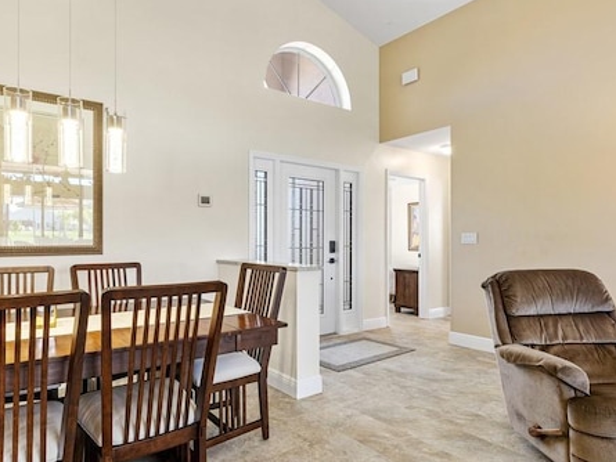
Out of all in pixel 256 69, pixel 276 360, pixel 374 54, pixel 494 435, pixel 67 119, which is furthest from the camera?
pixel 374 54

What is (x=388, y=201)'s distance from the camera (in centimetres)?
565

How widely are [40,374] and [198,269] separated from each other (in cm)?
254

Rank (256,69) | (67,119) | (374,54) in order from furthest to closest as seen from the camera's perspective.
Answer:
(374,54)
(256,69)
(67,119)

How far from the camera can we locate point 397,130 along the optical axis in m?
5.38

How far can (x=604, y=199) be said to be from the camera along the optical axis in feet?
12.5

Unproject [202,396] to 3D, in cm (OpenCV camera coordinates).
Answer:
(-44, 69, 167)

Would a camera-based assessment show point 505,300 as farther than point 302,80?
No

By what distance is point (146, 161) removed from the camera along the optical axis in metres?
3.56

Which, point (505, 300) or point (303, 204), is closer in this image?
point (505, 300)

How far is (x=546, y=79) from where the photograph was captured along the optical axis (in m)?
4.18

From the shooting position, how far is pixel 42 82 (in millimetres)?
3084

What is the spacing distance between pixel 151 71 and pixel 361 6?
8.43 feet

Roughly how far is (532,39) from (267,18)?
2.60 m

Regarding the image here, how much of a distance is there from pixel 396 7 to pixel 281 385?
4.19 meters

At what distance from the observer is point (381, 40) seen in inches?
217

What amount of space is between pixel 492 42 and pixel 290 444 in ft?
14.2

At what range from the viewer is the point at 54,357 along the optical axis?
1.40m

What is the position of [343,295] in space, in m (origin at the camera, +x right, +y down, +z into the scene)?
(0.43, 0.81, 5.23)

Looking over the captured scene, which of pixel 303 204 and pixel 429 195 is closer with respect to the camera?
pixel 303 204

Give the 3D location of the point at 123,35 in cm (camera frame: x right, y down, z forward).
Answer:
(-160, -168, 351)

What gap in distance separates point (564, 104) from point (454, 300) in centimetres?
217

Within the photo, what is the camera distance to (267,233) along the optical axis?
450 centimetres
